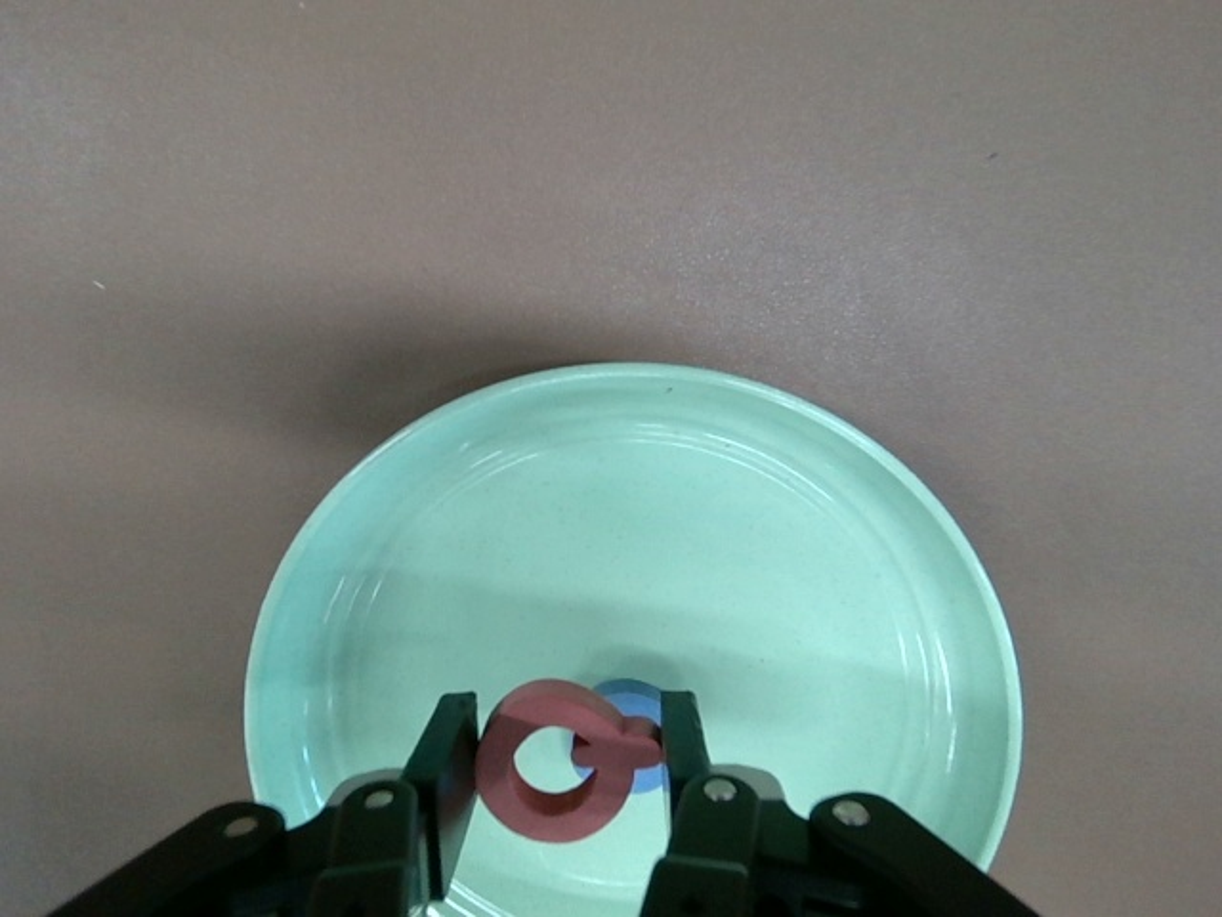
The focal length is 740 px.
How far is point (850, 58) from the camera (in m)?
0.183
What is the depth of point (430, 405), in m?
0.200
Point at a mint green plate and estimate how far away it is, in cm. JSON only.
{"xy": [669, 526], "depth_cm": 19.9}
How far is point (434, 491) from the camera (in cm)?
19.5
